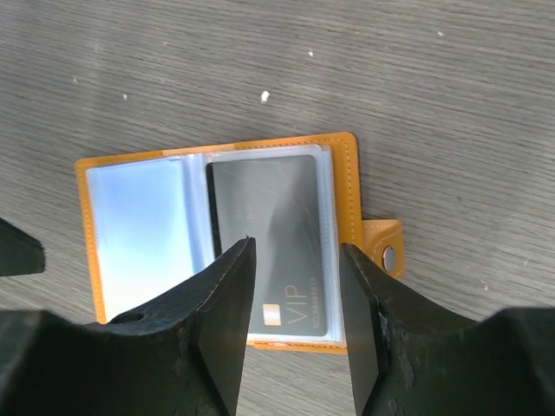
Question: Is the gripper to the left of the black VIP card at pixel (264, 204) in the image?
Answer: No

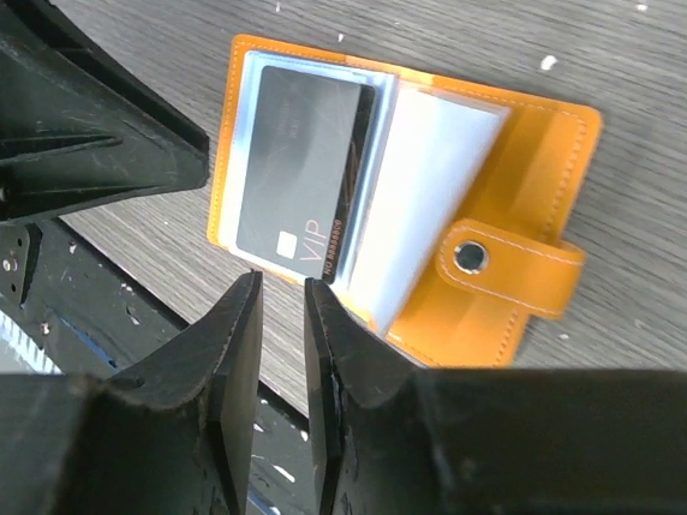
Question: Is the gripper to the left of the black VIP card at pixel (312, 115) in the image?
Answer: Yes

